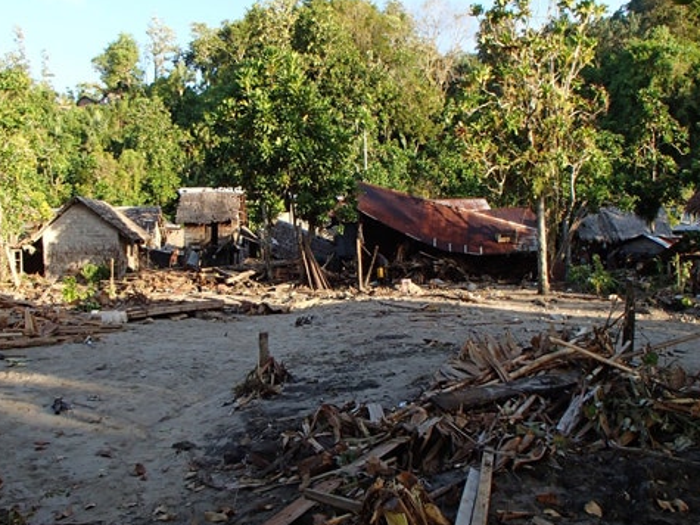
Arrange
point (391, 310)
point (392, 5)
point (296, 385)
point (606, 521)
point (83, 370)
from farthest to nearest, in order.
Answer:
point (392, 5) > point (391, 310) > point (83, 370) > point (296, 385) > point (606, 521)

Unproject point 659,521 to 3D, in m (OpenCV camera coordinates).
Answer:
(2.06, 1.72, 4.68)

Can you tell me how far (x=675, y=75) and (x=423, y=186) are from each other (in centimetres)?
1319

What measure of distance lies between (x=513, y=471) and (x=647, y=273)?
20884 millimetres

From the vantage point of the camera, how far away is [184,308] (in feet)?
58.7

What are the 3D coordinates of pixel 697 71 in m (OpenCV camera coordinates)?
(16.17, -8.88, 32.85)

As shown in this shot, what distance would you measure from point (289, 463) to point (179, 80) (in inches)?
2053

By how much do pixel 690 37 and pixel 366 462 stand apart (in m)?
44.0

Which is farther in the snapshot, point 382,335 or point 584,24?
point 584,24

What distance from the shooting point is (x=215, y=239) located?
3707 centimetres

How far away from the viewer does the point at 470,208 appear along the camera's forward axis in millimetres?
30018

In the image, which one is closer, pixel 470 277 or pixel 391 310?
pixel 391 310

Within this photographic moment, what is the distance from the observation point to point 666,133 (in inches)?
1115

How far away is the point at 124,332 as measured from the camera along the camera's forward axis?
15.4m

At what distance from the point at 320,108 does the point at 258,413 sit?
50.1 feet

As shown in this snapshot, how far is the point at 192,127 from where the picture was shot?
4826cm

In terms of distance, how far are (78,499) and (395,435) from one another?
2923mm

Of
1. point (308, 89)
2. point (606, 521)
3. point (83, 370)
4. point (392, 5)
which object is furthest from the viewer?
point (392, 5)

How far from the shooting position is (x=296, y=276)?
83.6 ft

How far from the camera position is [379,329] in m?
14.0

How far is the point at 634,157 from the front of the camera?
89.4ft

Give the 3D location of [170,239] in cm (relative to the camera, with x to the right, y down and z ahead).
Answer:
(-1132, -144, 4375)

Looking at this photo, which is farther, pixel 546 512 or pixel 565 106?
pixel 565 106
